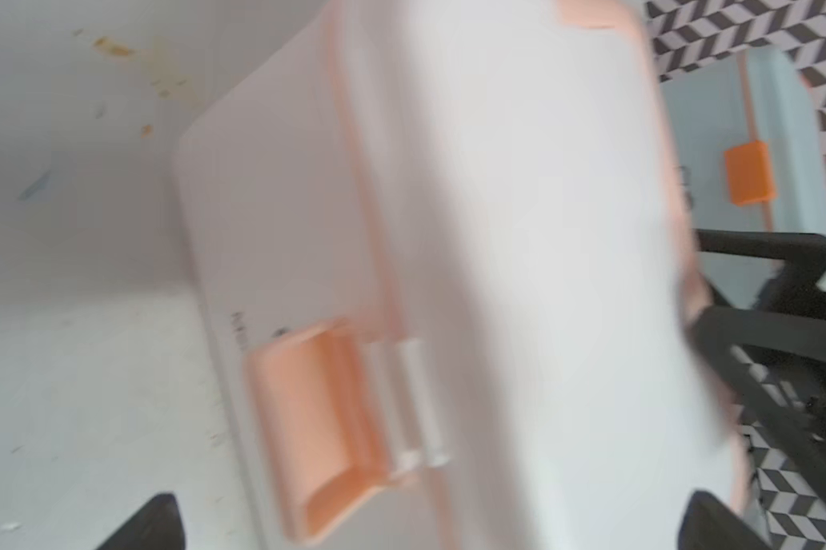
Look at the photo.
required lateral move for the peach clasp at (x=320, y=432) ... left
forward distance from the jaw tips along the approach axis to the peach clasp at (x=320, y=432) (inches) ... 1.4
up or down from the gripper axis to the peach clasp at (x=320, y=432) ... down
